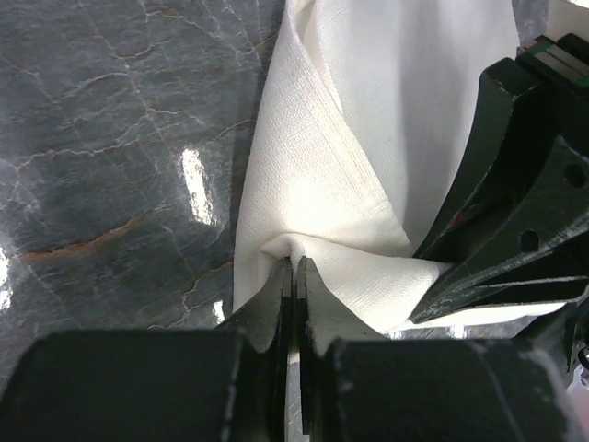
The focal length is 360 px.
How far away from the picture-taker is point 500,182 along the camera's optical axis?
0.15 m

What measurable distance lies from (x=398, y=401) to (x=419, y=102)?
0.18 m

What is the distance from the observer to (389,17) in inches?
6.47

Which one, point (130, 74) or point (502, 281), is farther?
point (502, 281)

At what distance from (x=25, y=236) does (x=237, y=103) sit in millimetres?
81

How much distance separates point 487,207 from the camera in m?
0.16

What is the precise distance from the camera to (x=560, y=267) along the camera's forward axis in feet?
0.50

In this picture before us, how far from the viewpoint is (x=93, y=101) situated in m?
0.11

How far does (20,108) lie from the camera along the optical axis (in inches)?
3.92

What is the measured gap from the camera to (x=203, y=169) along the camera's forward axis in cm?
13.2

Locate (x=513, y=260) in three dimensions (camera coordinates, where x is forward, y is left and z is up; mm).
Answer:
(137, -82, -14)

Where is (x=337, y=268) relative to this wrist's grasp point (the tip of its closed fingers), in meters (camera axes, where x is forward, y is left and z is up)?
(0.009, -0.018, -0.002)

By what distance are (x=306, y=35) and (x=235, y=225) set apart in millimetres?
78

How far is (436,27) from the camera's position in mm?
184

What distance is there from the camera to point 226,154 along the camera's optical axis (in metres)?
0.14

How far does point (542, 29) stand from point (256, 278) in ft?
0.86

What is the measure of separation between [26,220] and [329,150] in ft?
0.34

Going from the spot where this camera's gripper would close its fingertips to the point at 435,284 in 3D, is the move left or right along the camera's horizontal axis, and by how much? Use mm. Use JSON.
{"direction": "right", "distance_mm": 66}

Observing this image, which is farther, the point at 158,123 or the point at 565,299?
the point at 565,299

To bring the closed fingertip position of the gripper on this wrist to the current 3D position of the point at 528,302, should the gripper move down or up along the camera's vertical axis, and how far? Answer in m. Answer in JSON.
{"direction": "down", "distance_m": 0.020}

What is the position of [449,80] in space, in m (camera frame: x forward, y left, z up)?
(0.194, -0.081, 0.077)

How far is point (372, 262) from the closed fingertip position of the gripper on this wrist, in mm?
39

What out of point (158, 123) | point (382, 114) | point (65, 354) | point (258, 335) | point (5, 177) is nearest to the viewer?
point (65, 354)

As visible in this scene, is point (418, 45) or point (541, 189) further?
point (418, 45)

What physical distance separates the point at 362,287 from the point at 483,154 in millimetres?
74

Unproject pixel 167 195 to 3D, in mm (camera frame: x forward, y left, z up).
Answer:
(126, 47, 9)

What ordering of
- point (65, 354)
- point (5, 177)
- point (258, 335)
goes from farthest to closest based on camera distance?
point (5, 177) > point (258, 335) > point (65, 354)
